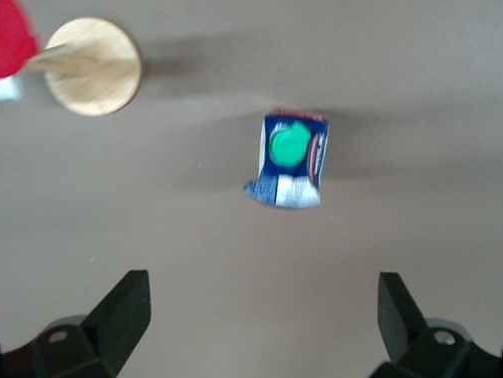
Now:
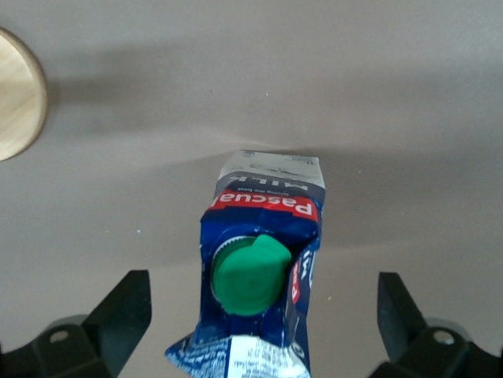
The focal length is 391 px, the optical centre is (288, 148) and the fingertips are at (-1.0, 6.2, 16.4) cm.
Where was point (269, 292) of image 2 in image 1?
[299, 154]
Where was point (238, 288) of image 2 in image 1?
[283, 149]
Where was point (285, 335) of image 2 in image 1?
[306, 175]
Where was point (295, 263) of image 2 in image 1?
[313, 141]
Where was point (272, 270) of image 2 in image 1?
[301, 142]
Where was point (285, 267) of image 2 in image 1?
[308, 142]
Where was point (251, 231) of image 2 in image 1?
[291, 122]
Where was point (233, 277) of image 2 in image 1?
[281, 143]
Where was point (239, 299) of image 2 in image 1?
[284, 155]
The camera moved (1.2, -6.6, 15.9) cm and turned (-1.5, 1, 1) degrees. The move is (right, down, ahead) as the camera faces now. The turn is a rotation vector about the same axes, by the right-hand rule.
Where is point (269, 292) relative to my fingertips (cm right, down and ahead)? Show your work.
In image 1: (299, 154)
Lens distortion: small
Corrected for the turn = (299, 154) rotated by (1.5, -1, -1) degrees = (292, 144)
Parallax in y = 144 − 292 = -148 px
Pixels from centre = 144 − 148 = -4 px
Depth = (focal length × move down − pixels from centre × move ahead) ÷ parallax = (391 × (-6.6) − (-4) × 15.9) ÷ (-148) = (-2580.6 − (-63.6)) ÷ (-148) = -2517 ÷ (-148) = 17.0 cm
Right of the camera = (x − centre x) × depth ÷ focal length = (269 − 288) × 17.0 ÷ 391 = -0.8 cm
Down from the camera = (y − centre y) × depth ÷ focal length = (292 − 148) × 17.0 ÷ 391 = 6.3 cm
From the fingertips = (right, down, depth) − fingertips = (-0.8, 6.3, 17.0) − (-1.0, 6.2, 16.4) = (0.2, 0.1, 0.6) cm
If I closed now, would that point be between the fingertips? maybe
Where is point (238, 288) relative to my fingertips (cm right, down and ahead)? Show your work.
In image 1: (283, 149)
Lens distortion: small
Corrected for the turn = (283, 149) rotated by (1.5, -1, -1) degrees = (276, 139)
Parallax in y = 139 − 288 = -149 px
Pixels from centre = 139 − 148 = -9 px
Depth = (focal length × move down − pixels from centre × move ahead) ÷ parallax = (391 × (-6.6) − (-9) × 15.9) ÷ (-149) = (-2580.6 − (-143.1)) ÷ (-149) = -2437.5 ÷ (-149) = 16.4 cm
Right of the camera = (x − centre x) × depth ÷ focal length = (238 − 288) × 16.4 ÷ 391 = -2.1 cm
Down from the camera = (y − centre y) × depth ÷ focal length = (288 − 148) × 16.4 ÷ 391 = 5.9 cm
From the fingertips = (right, down, depth) − fingertips = (-2.1, 5.9, 16.4) − (-1.0, 6.2, 16.4) = (-1.1, -0.3, 0.0) cm
If I closed now, would that point be between the fingertips? yes
